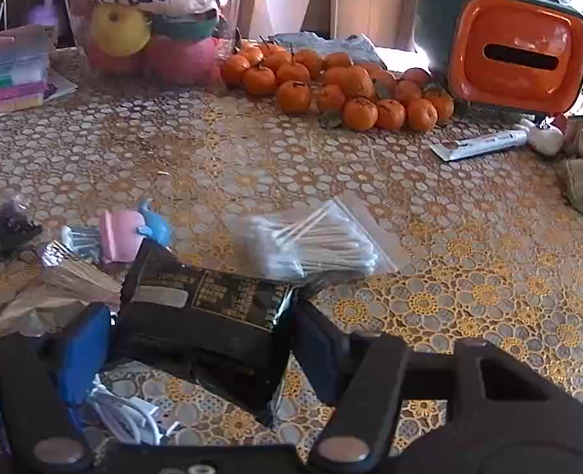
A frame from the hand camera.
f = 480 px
Operator: Find the depth of the point at (294, 316).
Robot: 0.137 m
Operator: What distance separates the point at (238, 148) from the camera?
Robot: 0.420 m
Operator: The point at (286, 411) and the point at (423, 255): which one is nearer to the camera?
Robot: The point at (286, 411)
Operator: How far off is the point at (199, 430) from whoever took this picture?
Robot: 0.220 m
Operator: Given the point at (296, 93) and the point at (484, 371), return the one closer to the camera.
Robot: The point at (484, 371)
